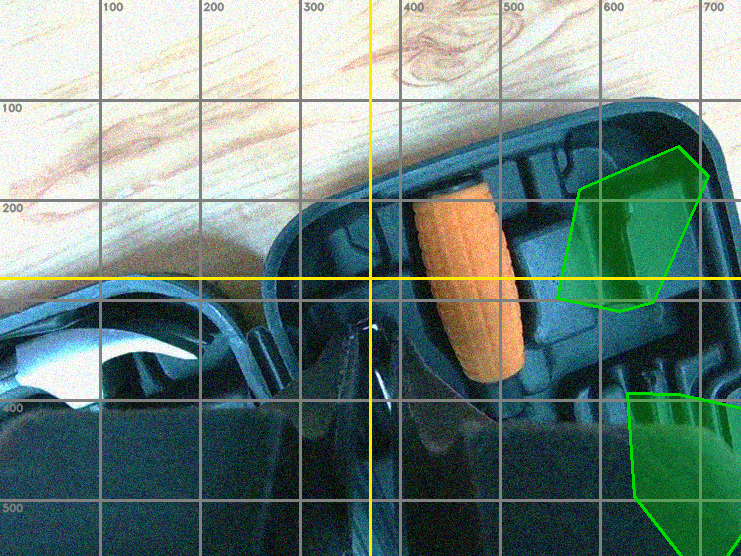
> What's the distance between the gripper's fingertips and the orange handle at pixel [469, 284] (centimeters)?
Approx. 3.9 centimetres.
